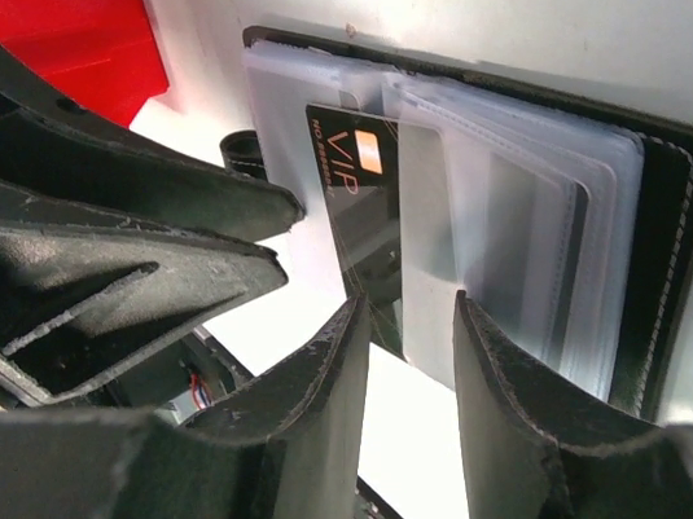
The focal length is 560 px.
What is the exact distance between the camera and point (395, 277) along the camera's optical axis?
0.167m

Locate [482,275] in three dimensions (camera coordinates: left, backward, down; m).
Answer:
(-0.034, -0.135, 0.004)

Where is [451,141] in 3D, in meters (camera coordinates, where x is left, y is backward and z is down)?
(-0.024, -0.124, -0.027)

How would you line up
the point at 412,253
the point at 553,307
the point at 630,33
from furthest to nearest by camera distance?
the point at 412,253 > the point at 553,307 > the point at 630,33

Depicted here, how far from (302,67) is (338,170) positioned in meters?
0.030

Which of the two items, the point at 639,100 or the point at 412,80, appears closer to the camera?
the point at 639,100

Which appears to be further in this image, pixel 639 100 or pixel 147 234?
pixel 147 234

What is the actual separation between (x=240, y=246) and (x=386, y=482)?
7.23 inches

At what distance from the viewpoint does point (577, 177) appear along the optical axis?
0.330 ft

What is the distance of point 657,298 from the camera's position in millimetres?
102

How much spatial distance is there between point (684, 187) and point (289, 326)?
0.785ft

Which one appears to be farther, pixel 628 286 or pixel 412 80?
pixel 412 80

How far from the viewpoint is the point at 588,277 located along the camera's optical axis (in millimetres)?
108

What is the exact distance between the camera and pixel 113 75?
10.44 inches

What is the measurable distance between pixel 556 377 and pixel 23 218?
135 millimetres

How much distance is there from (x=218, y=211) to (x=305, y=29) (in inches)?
2.60

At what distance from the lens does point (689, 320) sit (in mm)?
105

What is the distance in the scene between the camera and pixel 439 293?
15.3cm

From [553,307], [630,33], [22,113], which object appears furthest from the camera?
[22,113]

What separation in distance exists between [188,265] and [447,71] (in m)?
0.090

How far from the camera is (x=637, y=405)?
119 millimetres

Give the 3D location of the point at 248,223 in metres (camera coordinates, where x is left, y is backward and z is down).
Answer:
(0.033, -0.196, -0.013)

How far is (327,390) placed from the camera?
87 mm
